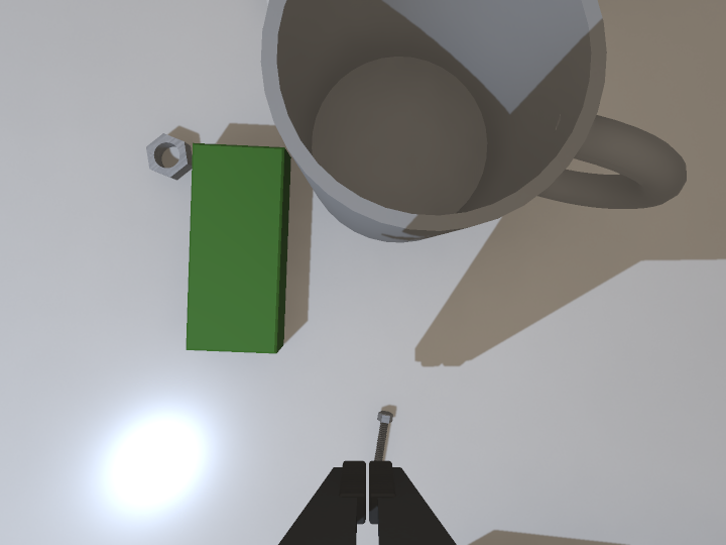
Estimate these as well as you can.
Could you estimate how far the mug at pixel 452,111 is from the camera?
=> ~0.171 m.
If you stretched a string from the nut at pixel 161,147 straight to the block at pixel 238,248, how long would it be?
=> ~0.047 m.
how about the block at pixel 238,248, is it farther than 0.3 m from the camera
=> Nope.
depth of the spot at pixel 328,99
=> ~0.171 m.
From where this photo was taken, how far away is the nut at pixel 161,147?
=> ~0.171 m.
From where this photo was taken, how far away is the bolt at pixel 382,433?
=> ~0.175 m.
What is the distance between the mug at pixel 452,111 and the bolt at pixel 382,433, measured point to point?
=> ~0.114 m.
